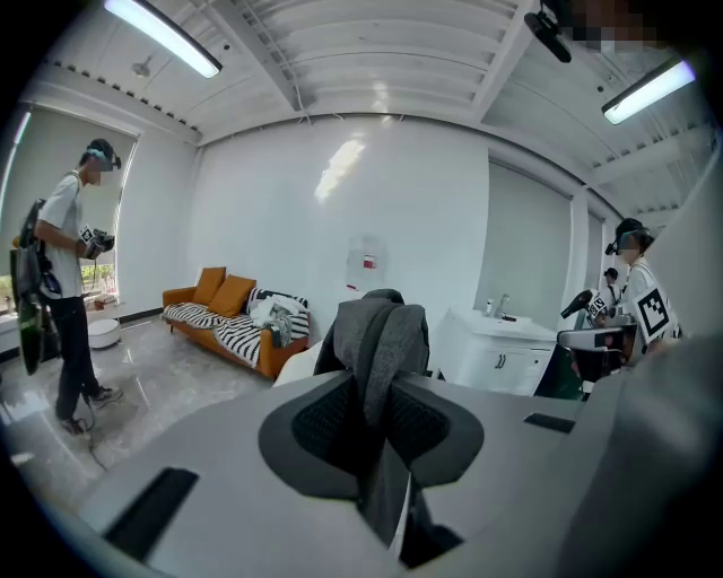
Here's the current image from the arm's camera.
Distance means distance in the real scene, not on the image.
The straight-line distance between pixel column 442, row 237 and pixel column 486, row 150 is 1.15m.
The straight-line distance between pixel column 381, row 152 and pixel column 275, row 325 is 1.82m.
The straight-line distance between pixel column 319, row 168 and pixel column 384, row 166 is 0.66m.
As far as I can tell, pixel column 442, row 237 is 1.45m from the camera.
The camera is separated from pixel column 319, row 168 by 1.51m.
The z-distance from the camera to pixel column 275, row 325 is 1.14m.
